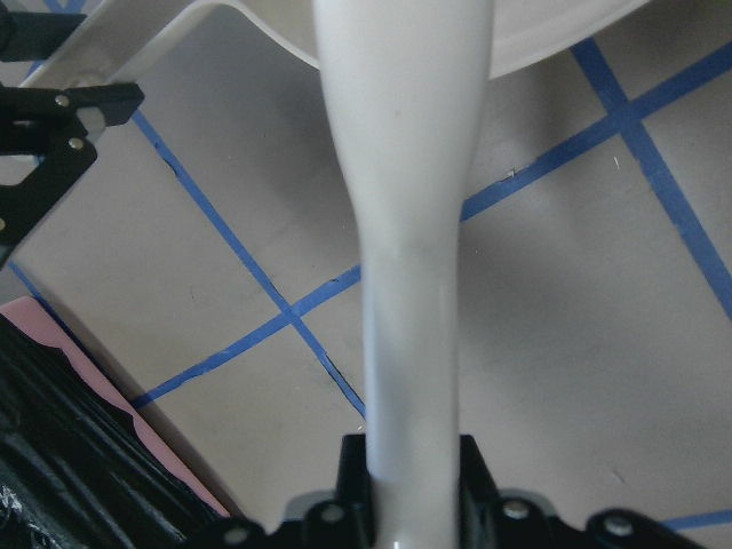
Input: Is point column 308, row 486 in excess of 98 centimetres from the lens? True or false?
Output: False.
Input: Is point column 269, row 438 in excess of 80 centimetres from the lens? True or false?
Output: False.
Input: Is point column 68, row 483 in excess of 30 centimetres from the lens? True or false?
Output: True.
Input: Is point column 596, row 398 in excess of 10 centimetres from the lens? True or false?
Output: True.
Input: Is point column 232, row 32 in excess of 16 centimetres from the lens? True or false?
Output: True.
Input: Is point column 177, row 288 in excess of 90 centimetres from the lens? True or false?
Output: False.
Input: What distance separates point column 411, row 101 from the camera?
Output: 12.3 centimetres.
